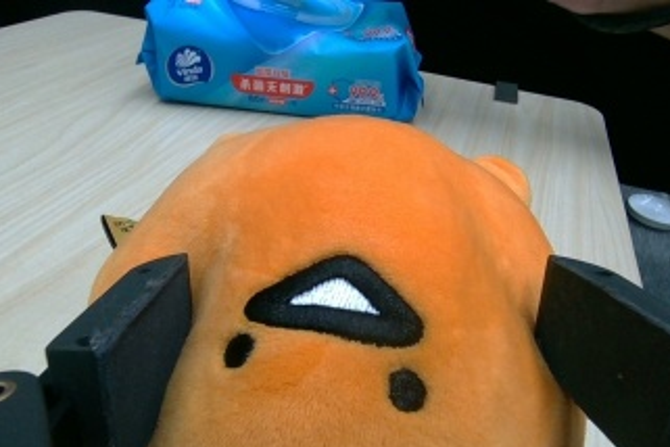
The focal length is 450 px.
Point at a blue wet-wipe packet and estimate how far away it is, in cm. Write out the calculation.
Position in the image: (307, 57)
Edge pixels: (143, 49), (418, 61)
Apparent size = √((418 - 143)² + (61 - 49)²) = 275 px
True size ≈ 20.0 cm
Distance = focal length · true size / apparent size = 450 · 20.0 / 275 = 32.7 cm
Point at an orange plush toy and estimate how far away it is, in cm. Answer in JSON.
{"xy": [364, 389], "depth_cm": 7.7}
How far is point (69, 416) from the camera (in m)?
0.062
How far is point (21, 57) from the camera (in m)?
0.412
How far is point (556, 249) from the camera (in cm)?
24.3
